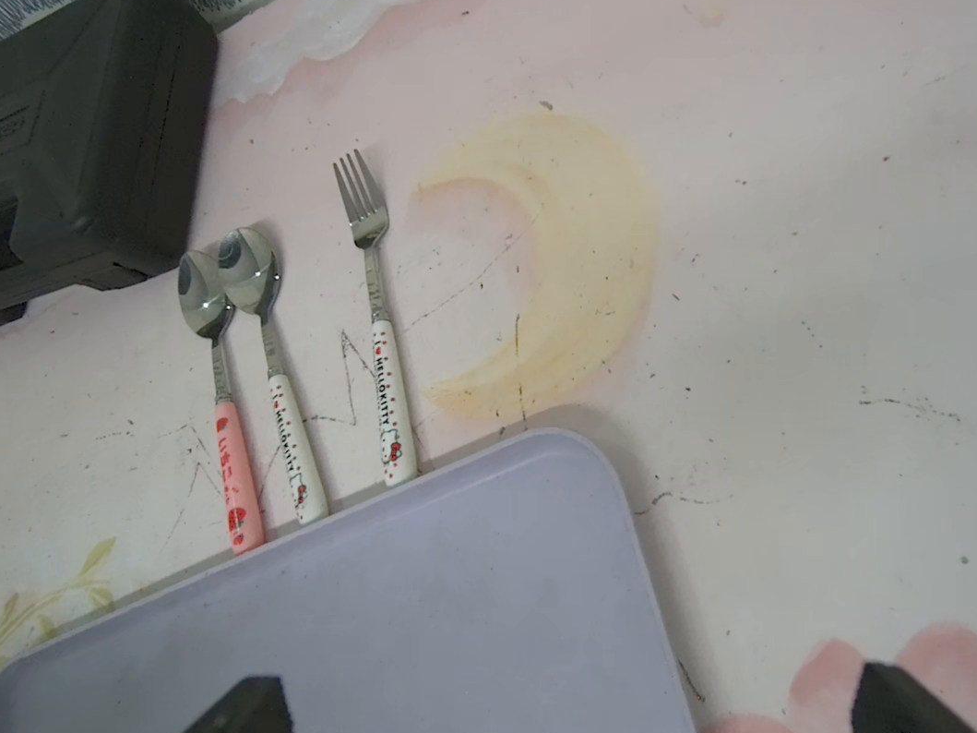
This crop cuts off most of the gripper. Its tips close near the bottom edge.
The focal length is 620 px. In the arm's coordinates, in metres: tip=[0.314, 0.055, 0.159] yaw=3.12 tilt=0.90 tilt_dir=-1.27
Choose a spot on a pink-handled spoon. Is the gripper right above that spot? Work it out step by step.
Pink-handled spoon: pixel (209, 309)
Going straight down, the gripper lands at: (713, 657)
Offset right in the image ≈ -0.281 m
Offset up in the image ≈ 0.167 m
Image right, in the arm's axes = (cos(yaw), sin(yaw)) = (cos(3.12), sin(3.12)) = (-1.000, 0.022)
Image up, in the arm's axes = (-sin(yaw), cos(yaw)) = (-0.022, -1.000)
Move = offset right * image right + offset up * image up = -0.281 * (-1.000, 0.022) + 0.167 * (-0.022, -1.000) = (0.277, -0.173) m
Goal = tip + move = (0.314, 0.055) + (0.277, -0.173) = (0.591, -0.118) m
Length of the move = sqrt(0.277^2 + (-0.173)^2) = 0.327 m
Lined up (within 0.02 m)? 0.327 >= 0.02, so no
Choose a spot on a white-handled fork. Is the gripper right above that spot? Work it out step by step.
White-handled fork: pixel (371, 258)
Going straight down, the gripper lands at: (713, 657)
Offset right in the image ≈ -0.170 m
Offset up in the image ≈ 0.179 m
Image right, in the arm's axes = (cos(yaw), sin(yaw)) = (cos(3.12), sin(3.12)) = (-1.000, 0.022)
Image up, in the arm's axes = (-sin(yaw), cos(yaw)) = (-0.022, -1.000)
Move = offset right * image right + offset up * image up = -0.170 * (-1.000, 0.022) + 0.179 * (-0.022, -1.000) = (0.166, -0.183) m
Goal = tip + move = (0.314, 0.055) + (0.166, -0.183) = (0.480, -0.128) m
Length of the move = sqrt(0.166^2 + (-0.183)^2) = 0.247 m
Lined up (within 0.02 m)? 0.247 >= 0.02, so no
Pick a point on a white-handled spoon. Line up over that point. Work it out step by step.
White-handled spoon: pixel (251, 268)
Going straight down, the gripper lands at: (713, 657)
Offset right in the image ≈ -0.247 m
Offset up in the image ≈ 0.184 m
Image right, in the arm's axes = (cos(yaw), sin(yaw)) = (cos(3.12), sin(3.12)) = (-1.000, 0.022)
Image up, in the arm's axes = (-sin(yaw), cos(yaw)) = (-0.022, -1.000)
Move = offset right * image right + offset up * image up = -0.247 * (-1.000, 0.022) + 0.184 * (-0.022, -1.000) = (0.243, -0.189) m
Goal = tip + move = (0.314, 0.055) + (0.243, -0.189) = (0.557, -0.134) m
Length of the move = sqrt(0.243^2 + (-0.189)^2) = 0.308 m
Lined up to begin with (within 0.02 m)? 0.308 >= 0.02, so no
